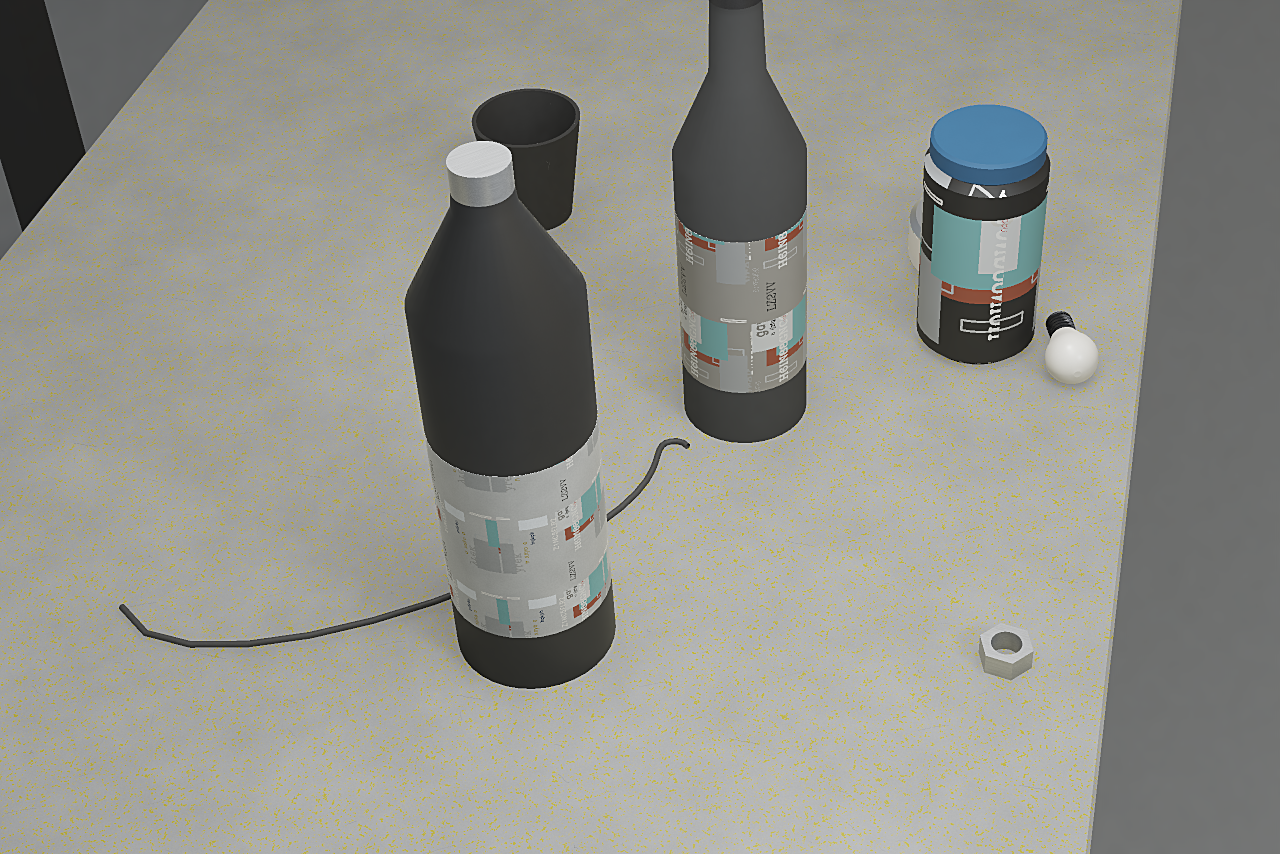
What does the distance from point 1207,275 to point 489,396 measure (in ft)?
6.89

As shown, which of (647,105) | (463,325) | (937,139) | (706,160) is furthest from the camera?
(647,105)

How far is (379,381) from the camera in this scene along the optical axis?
4.288 ft

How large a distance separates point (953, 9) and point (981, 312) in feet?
1.48

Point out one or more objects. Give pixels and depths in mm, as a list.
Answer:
- bottle [512,432]: 983 mm
- bulb [1069,350]: 1249 mm

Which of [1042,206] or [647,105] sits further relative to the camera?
[647,105]

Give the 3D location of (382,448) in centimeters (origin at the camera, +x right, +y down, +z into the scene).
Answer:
(-15.8, 1.3, 125.8)

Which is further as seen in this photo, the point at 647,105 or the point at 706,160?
the point at 647,105

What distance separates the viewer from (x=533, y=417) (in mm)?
980

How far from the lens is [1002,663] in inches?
42.69

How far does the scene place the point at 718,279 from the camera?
1.17m

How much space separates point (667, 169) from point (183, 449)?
0.41m

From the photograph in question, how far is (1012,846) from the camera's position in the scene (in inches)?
39.72

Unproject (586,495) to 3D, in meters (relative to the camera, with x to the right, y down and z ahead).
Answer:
(-0.027, 0.035, 1.036)

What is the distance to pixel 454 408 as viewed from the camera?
980mm

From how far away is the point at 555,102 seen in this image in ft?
4.64

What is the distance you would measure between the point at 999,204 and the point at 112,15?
271.2 centimetres

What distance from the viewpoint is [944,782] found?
104.1cm
